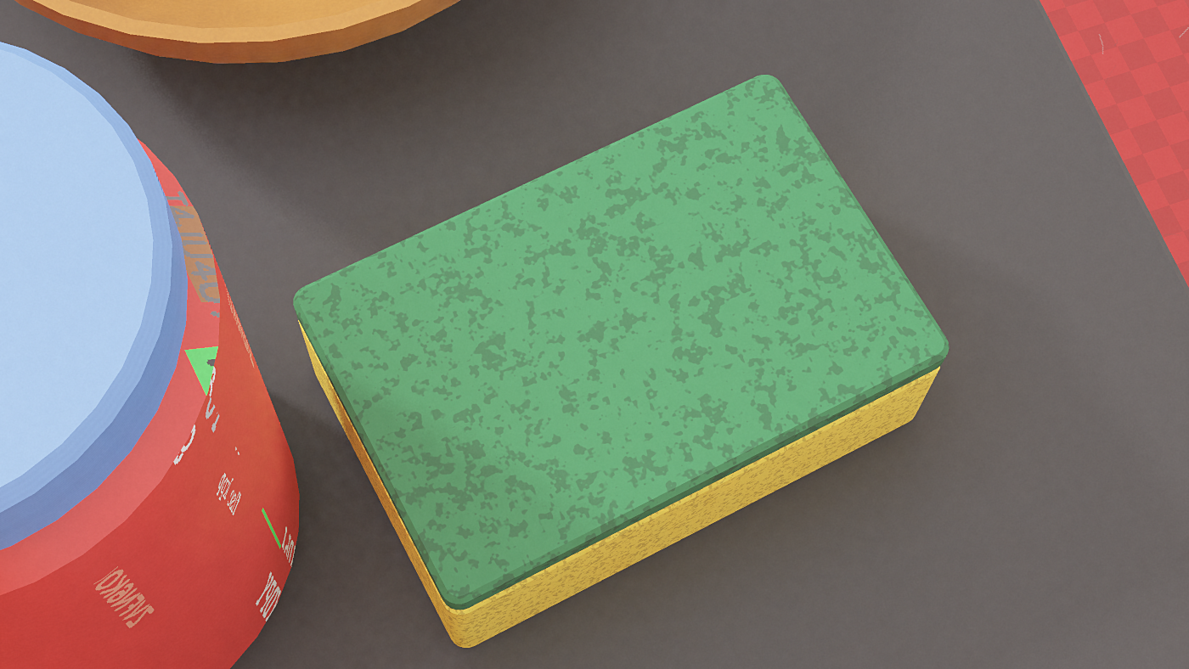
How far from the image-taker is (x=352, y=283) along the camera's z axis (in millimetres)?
320

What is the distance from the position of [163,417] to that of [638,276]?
102 millimetres

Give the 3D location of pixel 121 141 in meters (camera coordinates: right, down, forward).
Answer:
(-0.060, -0.025, 0.241)

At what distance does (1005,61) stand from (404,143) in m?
0.121

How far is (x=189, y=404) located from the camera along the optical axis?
9.73 inches

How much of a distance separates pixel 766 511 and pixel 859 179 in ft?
0.231

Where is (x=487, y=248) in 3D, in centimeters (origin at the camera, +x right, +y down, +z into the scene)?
(-1.8, -1.5, 32.3)

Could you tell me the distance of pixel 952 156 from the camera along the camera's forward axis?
0.370 metres

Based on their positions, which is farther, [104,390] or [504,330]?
[504,330]

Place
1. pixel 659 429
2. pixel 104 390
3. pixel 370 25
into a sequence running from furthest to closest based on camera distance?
pixel 370 25
pixel 659 429
pixel 104 390

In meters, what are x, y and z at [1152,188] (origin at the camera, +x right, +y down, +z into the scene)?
(0.380, -0.099, 1.283)

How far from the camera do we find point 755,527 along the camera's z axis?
13.40 inches

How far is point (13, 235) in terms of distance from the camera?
23.5 centimetres

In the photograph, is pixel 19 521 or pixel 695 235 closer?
pixel 19 521

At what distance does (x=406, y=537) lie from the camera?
31.8cm

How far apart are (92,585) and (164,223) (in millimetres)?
51

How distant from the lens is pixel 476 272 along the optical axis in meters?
0.321

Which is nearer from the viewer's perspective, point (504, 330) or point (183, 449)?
point (183, 449)

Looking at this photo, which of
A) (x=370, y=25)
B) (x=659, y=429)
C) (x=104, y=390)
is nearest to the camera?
(x=104, y=390)

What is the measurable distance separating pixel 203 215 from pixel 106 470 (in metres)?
0.133

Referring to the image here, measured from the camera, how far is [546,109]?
0.372 m

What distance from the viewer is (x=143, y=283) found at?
23.3 cm
